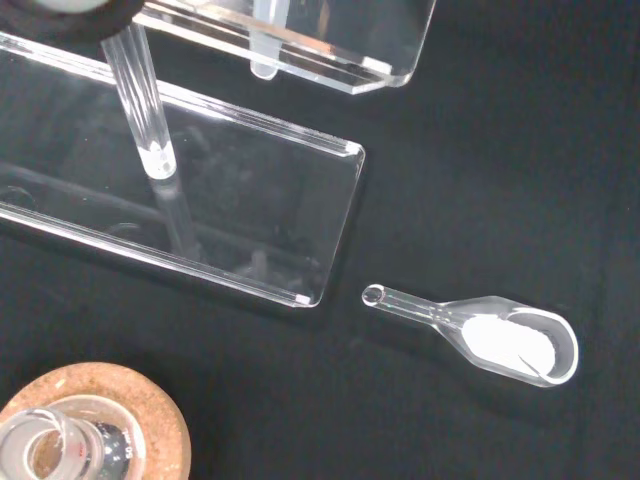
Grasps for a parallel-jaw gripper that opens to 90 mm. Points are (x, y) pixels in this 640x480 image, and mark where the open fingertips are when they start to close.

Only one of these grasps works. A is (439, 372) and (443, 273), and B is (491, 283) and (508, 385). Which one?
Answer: B

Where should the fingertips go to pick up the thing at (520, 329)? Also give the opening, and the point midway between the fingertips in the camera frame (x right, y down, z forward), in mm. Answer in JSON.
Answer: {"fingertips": [[489, 374], [517, 287]], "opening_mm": 48, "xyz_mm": [89, 44, 303]}

